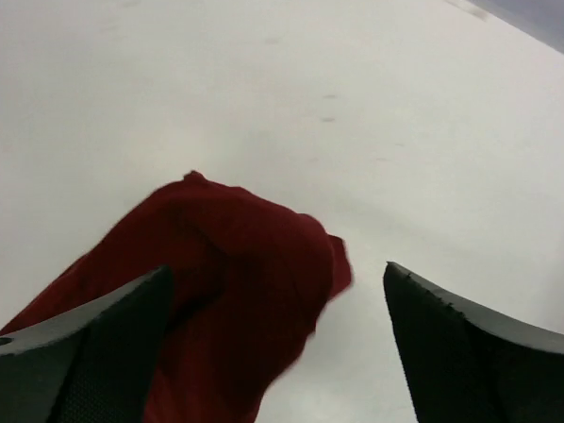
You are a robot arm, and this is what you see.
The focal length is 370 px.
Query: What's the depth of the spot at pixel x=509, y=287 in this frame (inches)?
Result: Estimated at 15.4 in.
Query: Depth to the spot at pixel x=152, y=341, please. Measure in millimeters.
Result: Somewhere near 125 mm.
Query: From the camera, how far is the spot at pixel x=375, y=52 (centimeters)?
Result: Roughly 41.9 cm.
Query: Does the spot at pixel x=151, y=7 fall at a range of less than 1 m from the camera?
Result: yes
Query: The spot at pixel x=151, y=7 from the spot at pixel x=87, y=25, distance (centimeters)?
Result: The distance is about 7.4 cm.
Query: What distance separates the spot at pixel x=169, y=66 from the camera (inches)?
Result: Approximately 16.3 in.
